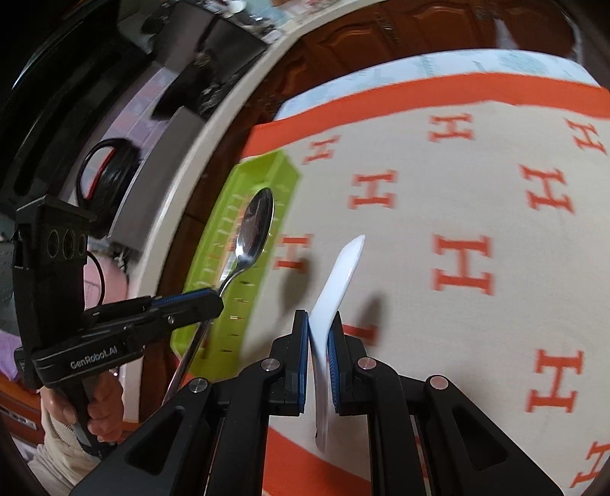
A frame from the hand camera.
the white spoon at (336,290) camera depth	11.2 cm
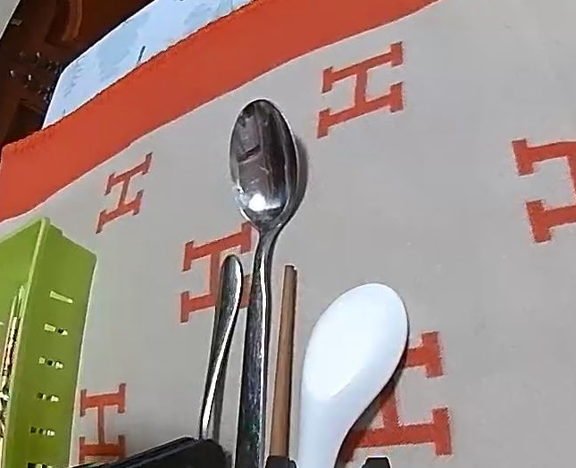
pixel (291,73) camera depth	29.9 cm
